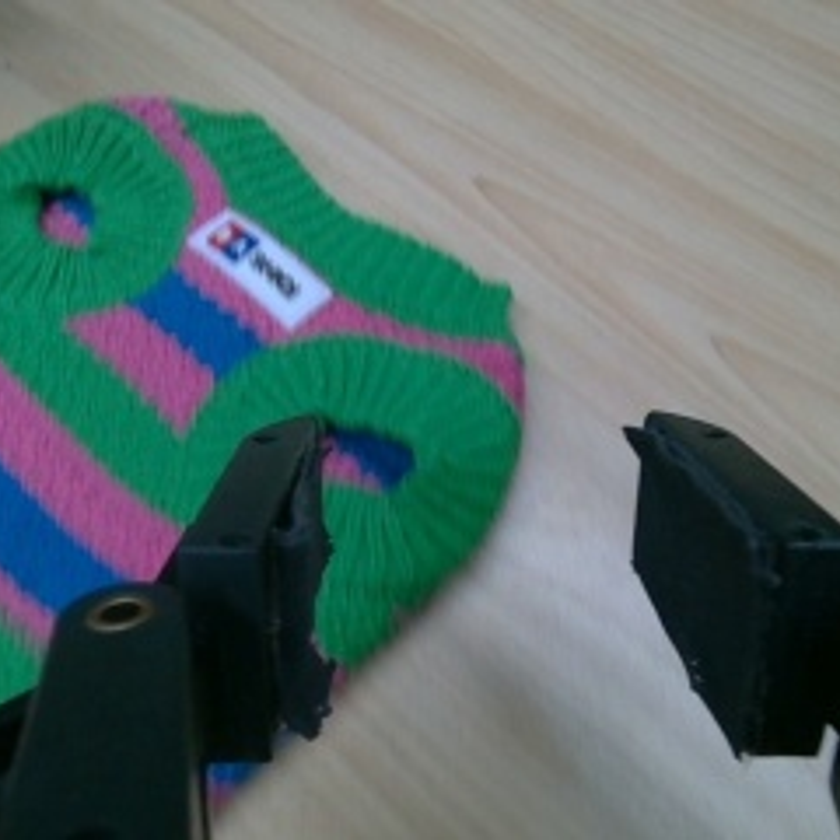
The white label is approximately 14 mm in width.
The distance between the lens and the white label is 190 mm.
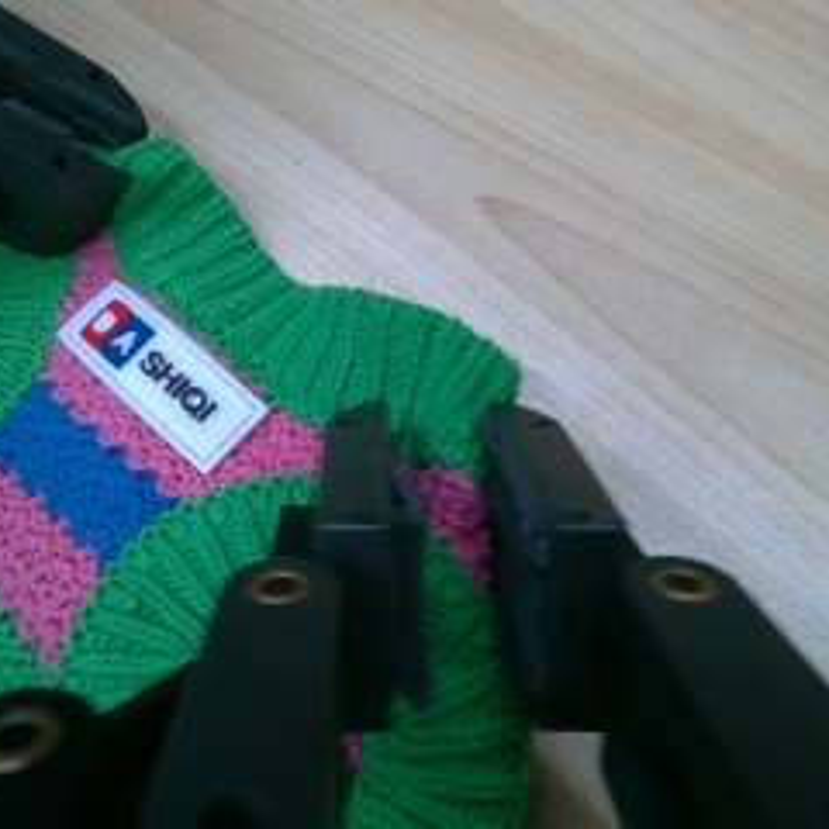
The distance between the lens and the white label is 106 mm.
